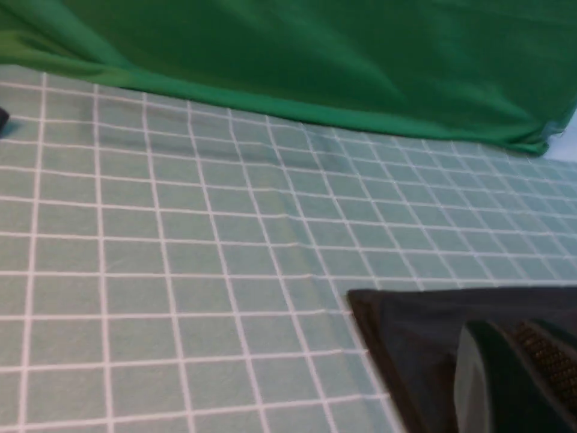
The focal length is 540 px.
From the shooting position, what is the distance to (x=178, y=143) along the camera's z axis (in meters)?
0.56

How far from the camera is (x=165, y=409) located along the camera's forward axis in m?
0.34

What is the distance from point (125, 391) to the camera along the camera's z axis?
1.125ft

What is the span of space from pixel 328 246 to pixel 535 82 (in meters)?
0.47

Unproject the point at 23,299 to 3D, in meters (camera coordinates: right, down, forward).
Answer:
(-0.178, 0.056, 0.370)

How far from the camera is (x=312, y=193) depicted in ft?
1.88

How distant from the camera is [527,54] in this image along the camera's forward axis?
0.75 m

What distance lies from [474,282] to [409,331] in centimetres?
13.3

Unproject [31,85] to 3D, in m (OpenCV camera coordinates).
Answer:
(-0.255, -0.131, 0.550)

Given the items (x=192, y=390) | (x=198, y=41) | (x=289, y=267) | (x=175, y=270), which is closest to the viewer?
(x=192, y=390)

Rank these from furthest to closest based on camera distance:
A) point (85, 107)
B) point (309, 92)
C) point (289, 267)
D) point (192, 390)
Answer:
1. point (309, 92)
2. point (85, 107)
3. point (289, 267)
4. point (192, 390)

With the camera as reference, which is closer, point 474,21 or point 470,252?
point 470,252

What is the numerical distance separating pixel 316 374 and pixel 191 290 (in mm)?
115

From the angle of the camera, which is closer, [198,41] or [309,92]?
[198,41]

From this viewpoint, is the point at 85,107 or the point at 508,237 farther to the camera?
the point at 508,237

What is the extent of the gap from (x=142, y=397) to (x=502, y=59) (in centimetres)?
64.2

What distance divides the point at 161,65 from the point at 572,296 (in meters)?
0.52

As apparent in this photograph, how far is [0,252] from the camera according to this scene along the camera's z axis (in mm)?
394

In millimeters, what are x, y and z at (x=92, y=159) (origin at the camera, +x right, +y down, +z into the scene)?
(-179, -52, 503)

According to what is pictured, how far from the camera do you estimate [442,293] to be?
0.51 meters

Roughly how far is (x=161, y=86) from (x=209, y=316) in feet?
1.03

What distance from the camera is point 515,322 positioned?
514 mm

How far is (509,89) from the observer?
78.1 centimetres
